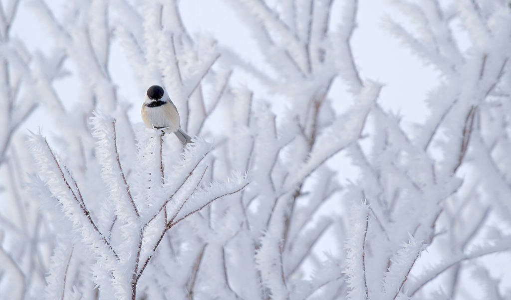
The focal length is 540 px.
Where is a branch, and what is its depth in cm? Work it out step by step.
Location: (122, 172)
Endpoints: (112, 122), (138, 218)
Span in the image = √((138 - 112)² + (218 - 122)²) = 99 px
Physical span ≈ 16.3 cm
Depth = focal length · physical span / span in the image = 540 · 16.3 / 99 = 88.9 cm
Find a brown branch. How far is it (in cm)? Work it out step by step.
Location: (80, 202)
Endpoints: (44, 138), (117, 258)
Span in the image = √((117 - 44)² + (258 - 138)²) = 140 px
Physical span ≈ 23.2 cm
Depth = focal length · physical span / span in the image = 540 · 23.2 / 140 = 89.5 cm
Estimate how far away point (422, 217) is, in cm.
130.2
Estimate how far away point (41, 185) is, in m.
0.894
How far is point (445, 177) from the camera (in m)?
1.331
